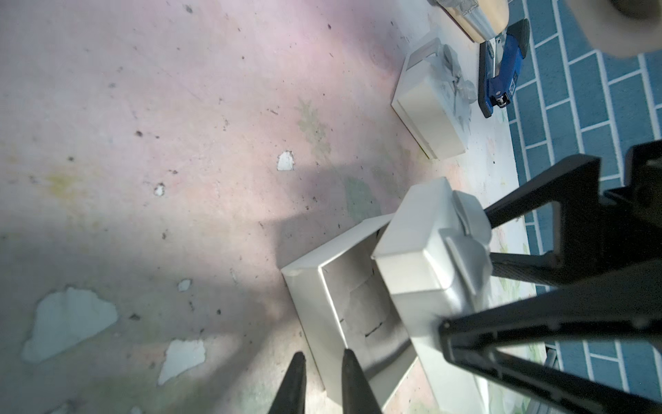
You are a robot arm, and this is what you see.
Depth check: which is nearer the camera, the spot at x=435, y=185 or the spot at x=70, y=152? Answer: the spot at x=70, y=152
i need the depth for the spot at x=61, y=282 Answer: 0.069 meters
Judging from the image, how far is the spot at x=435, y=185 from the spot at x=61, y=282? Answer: 0.134 meters
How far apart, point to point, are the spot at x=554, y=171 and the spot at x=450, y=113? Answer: 0.104 meters
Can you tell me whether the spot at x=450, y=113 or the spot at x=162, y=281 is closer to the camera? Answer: the spot at x=162, y=281
